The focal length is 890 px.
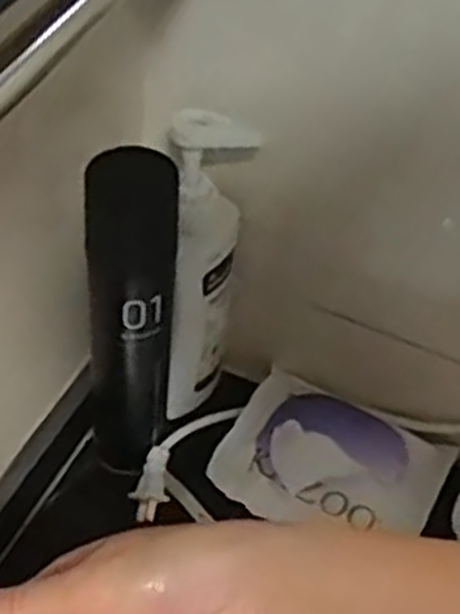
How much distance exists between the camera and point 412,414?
2.161 feet

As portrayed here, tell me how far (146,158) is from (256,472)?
0.752 ft

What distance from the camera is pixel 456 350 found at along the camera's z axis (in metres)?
0.616

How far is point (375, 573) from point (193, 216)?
11.08 inches

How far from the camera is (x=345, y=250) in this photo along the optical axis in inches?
24.03

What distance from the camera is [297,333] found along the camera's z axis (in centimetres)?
66.5

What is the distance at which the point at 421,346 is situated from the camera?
2.058 feet

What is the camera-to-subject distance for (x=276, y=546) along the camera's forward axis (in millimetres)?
347

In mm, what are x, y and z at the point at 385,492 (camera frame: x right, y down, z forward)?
(105, 125, 606)

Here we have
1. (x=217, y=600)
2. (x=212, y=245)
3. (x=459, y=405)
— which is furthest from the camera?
(x=459, y=405)

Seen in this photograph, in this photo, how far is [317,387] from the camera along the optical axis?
0.680 meters

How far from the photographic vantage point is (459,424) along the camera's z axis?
2.120 feet

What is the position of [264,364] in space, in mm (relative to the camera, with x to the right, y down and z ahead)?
(26, 45, 697)

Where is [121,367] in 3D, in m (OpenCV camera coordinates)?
(-0.069, 0.038, 0.569)

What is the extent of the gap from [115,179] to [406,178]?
17.9cm

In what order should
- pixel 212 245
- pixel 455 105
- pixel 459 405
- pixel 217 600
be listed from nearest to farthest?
pixel 217 600 → pixel 455 105 → pixel 212 245 → pixel 459 405

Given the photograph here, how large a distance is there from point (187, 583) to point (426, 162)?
0.312 metres

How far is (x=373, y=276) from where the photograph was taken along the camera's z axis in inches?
24.13

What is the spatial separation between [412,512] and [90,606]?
0.328m

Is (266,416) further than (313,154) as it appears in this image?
Yes

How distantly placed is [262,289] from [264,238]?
4.2cm

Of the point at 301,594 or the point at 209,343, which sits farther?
the point at 209,343
